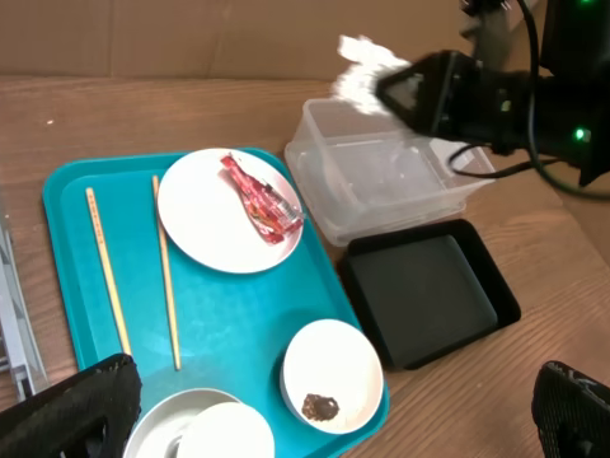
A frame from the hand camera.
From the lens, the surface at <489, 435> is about 531 millimeters away.
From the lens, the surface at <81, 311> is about 429 millimeters away.
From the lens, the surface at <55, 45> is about 534 millimeters away.
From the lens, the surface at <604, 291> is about 800 millimeters away.
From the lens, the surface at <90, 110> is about 563 millimeters away.
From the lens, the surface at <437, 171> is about 766 millimeters away.
